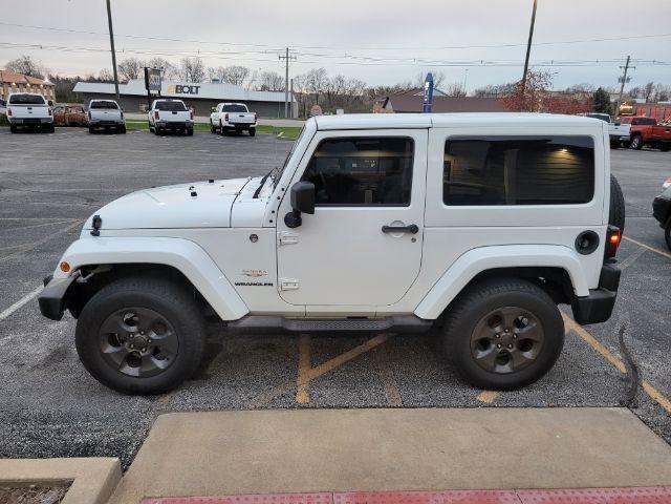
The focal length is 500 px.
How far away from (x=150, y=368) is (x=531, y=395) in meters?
2.73

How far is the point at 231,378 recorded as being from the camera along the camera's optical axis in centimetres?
377

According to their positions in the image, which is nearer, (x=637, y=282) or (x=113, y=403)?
(x=113, y=403)

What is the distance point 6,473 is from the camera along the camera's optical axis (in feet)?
8.59

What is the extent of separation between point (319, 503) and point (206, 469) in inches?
27.0

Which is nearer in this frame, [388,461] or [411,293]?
[388,461]

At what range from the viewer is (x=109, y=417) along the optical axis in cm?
328

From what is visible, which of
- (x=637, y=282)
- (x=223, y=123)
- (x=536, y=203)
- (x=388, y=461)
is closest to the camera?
(x=388, y=461)

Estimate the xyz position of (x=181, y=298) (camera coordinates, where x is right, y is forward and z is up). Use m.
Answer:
(-1.06, 3.41, -0.32)

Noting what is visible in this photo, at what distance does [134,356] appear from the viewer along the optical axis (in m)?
3.51

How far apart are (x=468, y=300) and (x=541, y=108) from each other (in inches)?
1393

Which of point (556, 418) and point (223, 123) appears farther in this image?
point (223, 123)

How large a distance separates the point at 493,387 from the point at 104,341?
2774 mm

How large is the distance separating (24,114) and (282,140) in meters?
13.2

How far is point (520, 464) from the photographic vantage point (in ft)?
9.29

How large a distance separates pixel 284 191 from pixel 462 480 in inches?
79.6

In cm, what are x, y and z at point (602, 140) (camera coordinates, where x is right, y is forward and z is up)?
(178, 331, 75)

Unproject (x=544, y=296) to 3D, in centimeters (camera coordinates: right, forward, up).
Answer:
(146, 346, -31)

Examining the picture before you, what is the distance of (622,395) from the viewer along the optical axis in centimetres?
362

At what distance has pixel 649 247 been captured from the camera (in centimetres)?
768

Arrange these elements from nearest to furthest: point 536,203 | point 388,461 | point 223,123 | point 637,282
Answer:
point 388,461 < point 536,203 < point 637,282 < point 223,123

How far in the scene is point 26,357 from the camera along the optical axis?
4012 mm

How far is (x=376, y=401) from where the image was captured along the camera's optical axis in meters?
3.49
